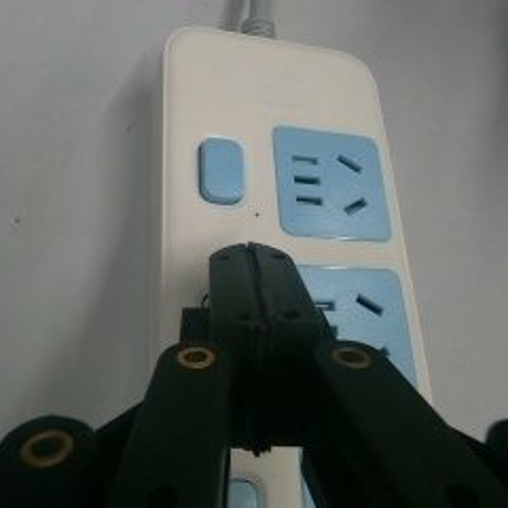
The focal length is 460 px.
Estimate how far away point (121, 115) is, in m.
0.157
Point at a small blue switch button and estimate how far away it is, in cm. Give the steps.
Pixel: (221, 151)
Opposite edges: (200, 171), (242, 171)
Size in pixels = 242 - 200 = 42 px
Actual size ≈ 1.2 cm
Depth = focal length · actual size / size in pixels = 460 · 1.2 / 42 = 13.1 cm
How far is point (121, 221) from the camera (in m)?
0.145
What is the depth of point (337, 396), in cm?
6.1
